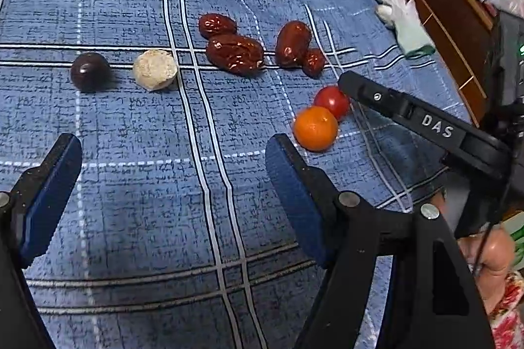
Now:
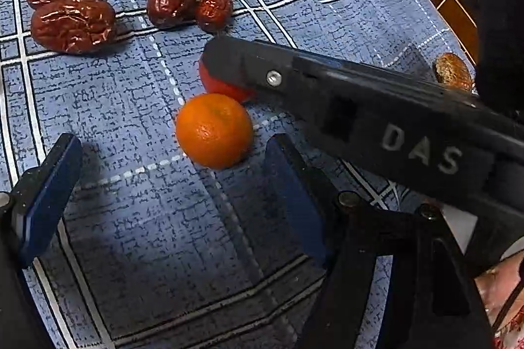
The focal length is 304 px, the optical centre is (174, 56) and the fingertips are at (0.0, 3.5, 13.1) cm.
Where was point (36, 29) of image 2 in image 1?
[214, 50]
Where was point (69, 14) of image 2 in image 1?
[239, 45]
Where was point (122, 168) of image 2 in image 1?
[261, 147]
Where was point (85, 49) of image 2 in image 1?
[242, 71]
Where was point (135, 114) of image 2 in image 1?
[268, 117]
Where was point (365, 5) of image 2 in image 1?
[403, 75]
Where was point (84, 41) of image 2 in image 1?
[245, 65]
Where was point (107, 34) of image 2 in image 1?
[258, 64]
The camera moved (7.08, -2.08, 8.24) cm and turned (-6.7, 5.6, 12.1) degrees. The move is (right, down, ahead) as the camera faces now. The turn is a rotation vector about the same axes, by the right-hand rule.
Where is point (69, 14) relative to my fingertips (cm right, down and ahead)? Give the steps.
Match in image 1: (239, 45)
Lens distortion: small
With the camera's turn undone = (239, 45) rotated by (6.7, -5.6, -12.1) degrees = (202, -1)
Disparity in x = 202 - 69 = 133 px
Pixels from centre = 202 - 174 = 28 px
Depth = (focal length * move right - pixels from centre * move ahead) / disparity = (304 * 7.08 - 28 * 8.24) / 133 = (2152.32 - 230.72) / 133 = 1921.6 / 133 = 14.4 cm
Right of the camera ≈ -5.2 cm
Down from the camera ≈ -2.1 cm
From the fingertips = (right, down, depth) - fingertips = (-5.2, -2.1, 14.4) - (0.0, 3.5, 13.1) = (-5.2, -5.6, 1.3) cm
If I closed now, would that point be between the fingertips? no
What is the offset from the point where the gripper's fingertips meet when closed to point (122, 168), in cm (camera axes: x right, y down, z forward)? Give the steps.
Match in image 1: (261, 147)
Lens distortion: too large to triangulate
Estimated depth ≈ 12.2 cm
Right of the camera ≈ -2.2 cm
Down from the camera ≈ 4.7 cm
From the fingertips = (right, down, depth) - fingertips = (-2.2, 4.7, 12.2) - (0.0, 3.5, 13.1) = (-2.2, 1.2, -0.9) cm
If I closed now, would that point be between the fingertips? maybe
